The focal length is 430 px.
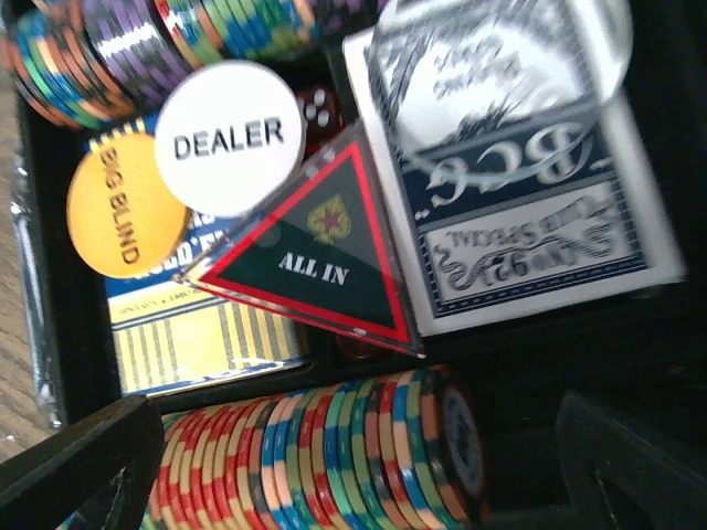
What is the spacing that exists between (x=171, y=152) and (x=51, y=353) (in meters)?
0.074

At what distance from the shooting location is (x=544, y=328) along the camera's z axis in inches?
4.39

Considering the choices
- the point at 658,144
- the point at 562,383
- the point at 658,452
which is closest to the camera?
the point at 658,452

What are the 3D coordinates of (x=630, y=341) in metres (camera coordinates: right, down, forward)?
(0.078, 0.022, 0.120)

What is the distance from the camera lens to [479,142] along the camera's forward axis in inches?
4.34

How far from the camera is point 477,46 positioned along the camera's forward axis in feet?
0.365

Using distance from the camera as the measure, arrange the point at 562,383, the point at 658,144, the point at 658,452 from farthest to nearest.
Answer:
the point at 562,383
the point at 658,144
the point at 658,452

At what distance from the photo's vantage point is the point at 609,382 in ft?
0.399

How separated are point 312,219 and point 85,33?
93 millimetres

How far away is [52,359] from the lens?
13.5 cm

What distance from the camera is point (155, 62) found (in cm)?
13.4

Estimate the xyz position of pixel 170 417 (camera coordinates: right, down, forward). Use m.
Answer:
(-0.056, 0.047, 0.132)

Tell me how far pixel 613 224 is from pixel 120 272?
0.469ft

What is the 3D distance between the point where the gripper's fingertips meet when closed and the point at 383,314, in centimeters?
3.2

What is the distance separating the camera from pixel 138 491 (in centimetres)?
8.6

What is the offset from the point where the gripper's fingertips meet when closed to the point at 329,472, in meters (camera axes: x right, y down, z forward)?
(-0.007, 0.015, 0.007)

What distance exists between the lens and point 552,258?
10.8 centimetres

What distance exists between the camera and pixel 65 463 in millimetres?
65

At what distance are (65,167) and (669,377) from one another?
0.202 meters

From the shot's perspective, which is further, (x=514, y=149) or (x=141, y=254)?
(x=141, y=254)

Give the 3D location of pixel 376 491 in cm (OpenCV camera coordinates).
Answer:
(0.6, 5.3, 10.0)

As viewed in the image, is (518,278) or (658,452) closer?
(658,452)

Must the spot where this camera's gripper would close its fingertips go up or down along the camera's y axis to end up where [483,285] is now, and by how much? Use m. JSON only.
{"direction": "up", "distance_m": 0.029}

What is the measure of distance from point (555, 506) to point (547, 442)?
0.019 meters

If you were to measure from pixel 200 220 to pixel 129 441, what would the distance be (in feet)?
0.235

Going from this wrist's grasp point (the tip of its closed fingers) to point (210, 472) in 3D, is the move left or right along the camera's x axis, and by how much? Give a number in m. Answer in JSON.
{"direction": "left", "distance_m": 0.038}
